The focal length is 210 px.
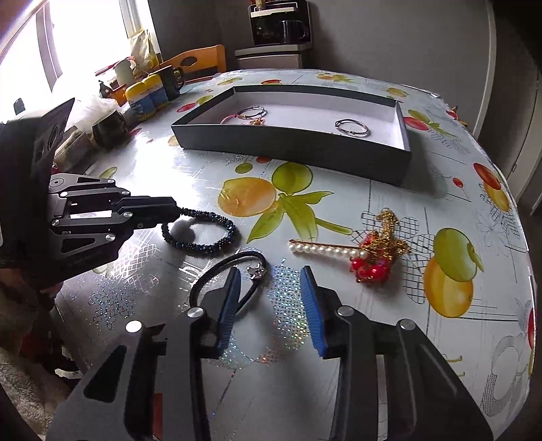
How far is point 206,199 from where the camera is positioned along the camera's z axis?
19.8cm

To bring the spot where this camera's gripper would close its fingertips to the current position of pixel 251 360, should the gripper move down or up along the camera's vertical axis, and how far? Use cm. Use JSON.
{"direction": "down", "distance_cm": 4.6}

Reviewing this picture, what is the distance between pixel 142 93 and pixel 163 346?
22.64 inches

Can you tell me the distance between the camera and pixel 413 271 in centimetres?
12.3

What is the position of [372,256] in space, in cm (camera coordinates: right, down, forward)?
(6.6, 2.2, 12.0)

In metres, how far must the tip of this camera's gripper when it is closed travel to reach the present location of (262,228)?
0.050

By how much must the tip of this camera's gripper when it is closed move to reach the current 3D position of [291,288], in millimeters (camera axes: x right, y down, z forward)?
(14, 7, 3)

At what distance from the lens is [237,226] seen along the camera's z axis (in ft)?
0.561

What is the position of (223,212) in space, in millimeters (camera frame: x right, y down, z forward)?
(-40, -9, 184)

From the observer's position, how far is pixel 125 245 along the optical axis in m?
0.174

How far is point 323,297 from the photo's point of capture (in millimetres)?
87

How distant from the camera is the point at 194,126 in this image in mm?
229

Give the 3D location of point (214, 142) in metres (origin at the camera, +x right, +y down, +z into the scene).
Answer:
(-0.067, -0.099, 0.241)

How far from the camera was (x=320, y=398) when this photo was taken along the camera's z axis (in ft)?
0.276

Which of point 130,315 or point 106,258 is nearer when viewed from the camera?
point 106,258

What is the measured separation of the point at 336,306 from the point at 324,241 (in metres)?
0.074

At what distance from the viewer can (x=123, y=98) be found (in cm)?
47.2

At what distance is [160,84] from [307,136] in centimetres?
52.4

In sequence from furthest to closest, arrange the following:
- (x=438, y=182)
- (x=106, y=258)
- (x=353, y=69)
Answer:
(x=353, y=69)
(x=438, y=182)
(x=106, y=258)

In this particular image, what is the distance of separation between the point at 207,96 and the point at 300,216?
474 mm

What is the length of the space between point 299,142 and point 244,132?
0.204 ft

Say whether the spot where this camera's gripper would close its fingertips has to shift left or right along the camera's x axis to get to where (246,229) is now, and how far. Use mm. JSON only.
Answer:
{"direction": "left", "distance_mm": 19}

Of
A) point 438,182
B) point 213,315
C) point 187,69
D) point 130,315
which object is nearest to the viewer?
point 213,315

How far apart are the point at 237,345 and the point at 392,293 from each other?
0.106 metres

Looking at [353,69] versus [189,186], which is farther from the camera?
[353,69]

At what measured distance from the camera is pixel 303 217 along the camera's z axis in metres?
0.168

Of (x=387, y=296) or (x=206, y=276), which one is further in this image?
(x=206, y=276)
